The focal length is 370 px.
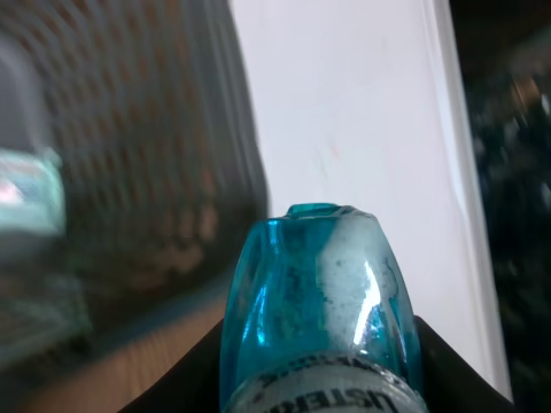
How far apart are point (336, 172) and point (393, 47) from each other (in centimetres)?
21.4

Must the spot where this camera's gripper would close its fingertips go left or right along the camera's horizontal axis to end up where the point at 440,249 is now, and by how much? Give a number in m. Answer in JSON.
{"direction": "right", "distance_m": 0.249}

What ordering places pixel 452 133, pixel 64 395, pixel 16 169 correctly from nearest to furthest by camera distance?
pixel 16 169, pixel 64 395, pixel 452 133

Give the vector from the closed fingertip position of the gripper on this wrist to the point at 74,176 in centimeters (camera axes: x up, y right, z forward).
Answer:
(6.5, -21.5, 31.0)

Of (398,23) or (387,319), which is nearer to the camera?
(387,319)

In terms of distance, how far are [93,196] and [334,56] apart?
411 millimetres

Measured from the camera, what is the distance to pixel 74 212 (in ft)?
1.35

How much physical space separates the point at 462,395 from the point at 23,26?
1.492ft

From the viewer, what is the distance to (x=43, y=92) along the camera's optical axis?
40.2cm

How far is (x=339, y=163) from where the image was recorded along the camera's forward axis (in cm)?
62.8

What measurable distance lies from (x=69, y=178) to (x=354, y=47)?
43.4cm

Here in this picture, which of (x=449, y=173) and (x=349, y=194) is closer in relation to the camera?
(x=449, y=173)

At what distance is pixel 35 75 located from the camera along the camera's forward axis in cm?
40.0

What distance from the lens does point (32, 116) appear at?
0.40m

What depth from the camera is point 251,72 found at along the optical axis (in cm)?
68.8

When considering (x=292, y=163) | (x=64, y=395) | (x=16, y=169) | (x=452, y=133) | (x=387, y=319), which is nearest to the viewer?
(x=387, y=319)

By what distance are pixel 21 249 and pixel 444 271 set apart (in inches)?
21.49

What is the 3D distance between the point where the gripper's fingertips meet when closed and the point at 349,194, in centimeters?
55.0

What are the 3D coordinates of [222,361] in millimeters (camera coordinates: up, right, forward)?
(-31, -11, 76)

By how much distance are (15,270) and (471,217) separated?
56.9 cm

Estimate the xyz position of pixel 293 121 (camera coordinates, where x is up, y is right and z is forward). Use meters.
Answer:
(0.151, 0.033, 0.661)

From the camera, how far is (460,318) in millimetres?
563

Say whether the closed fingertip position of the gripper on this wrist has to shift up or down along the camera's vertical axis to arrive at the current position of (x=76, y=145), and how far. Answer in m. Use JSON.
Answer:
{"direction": "up", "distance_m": 0.096}

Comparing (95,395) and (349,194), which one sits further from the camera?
(349,194)

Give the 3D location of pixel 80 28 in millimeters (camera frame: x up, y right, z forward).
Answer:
(161, -175, 352)

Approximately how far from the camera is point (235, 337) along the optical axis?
7.2 cm

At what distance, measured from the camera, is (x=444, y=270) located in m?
0.56
